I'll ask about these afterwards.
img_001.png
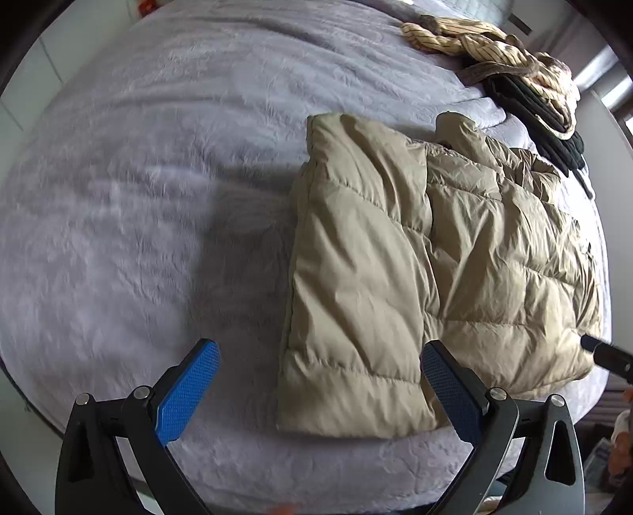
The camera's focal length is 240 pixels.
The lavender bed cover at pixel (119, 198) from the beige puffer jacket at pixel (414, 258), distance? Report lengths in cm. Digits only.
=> 31.3
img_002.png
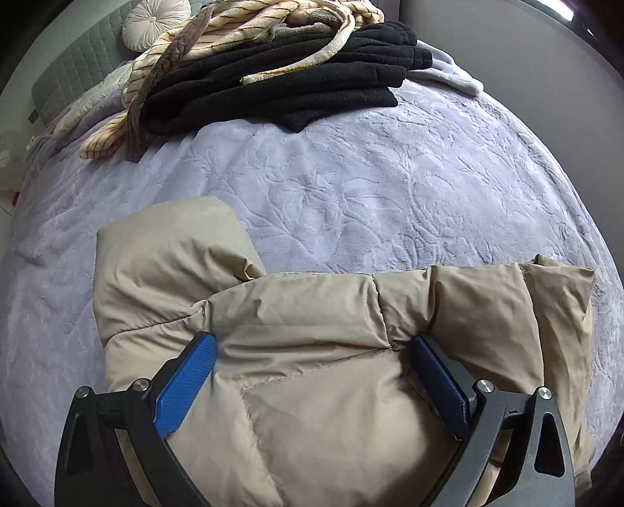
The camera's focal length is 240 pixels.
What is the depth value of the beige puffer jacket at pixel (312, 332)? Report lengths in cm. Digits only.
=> 11.4
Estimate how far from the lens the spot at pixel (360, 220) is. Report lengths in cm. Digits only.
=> 20.8
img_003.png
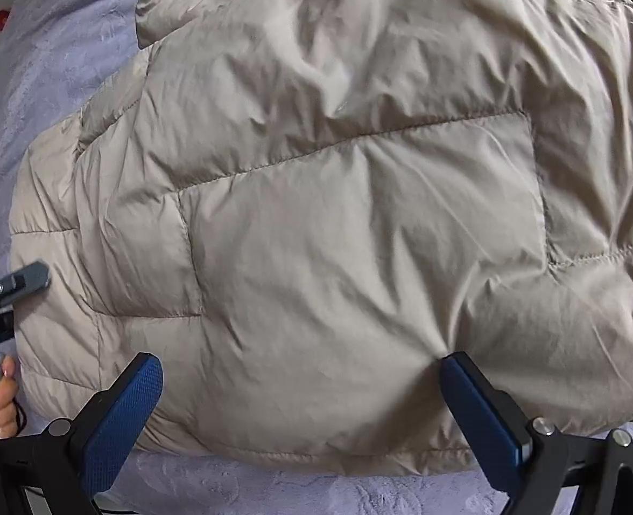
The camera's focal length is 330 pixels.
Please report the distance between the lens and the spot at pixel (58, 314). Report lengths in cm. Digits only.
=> 16.5
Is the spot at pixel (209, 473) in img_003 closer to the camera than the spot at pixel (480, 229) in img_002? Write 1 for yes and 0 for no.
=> 1
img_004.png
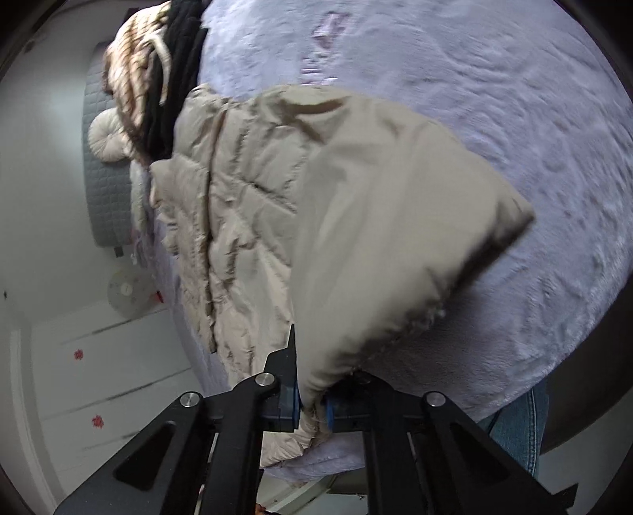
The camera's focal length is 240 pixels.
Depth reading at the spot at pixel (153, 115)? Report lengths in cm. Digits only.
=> 38.6
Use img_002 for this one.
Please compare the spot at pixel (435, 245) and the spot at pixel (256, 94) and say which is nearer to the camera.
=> spot at pixel (435, 245)
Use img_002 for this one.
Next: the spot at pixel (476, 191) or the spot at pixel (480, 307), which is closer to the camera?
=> spot at pixel (480, 307)
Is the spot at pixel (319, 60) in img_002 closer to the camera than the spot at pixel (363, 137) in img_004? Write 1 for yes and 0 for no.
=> 0
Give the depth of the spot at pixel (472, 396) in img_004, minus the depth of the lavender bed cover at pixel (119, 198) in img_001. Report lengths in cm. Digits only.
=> -11.1
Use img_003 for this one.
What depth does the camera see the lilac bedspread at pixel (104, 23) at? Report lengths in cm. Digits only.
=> 28.2
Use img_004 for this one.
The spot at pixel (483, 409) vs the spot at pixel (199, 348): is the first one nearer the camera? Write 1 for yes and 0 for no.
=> 1
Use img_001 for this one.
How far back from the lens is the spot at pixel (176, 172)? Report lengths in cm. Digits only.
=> 22.4
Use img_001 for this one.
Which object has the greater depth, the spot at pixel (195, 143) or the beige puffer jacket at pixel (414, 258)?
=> spot at pixel (195, 143)
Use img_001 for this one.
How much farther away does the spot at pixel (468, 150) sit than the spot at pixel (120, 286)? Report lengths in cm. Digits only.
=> 3.9
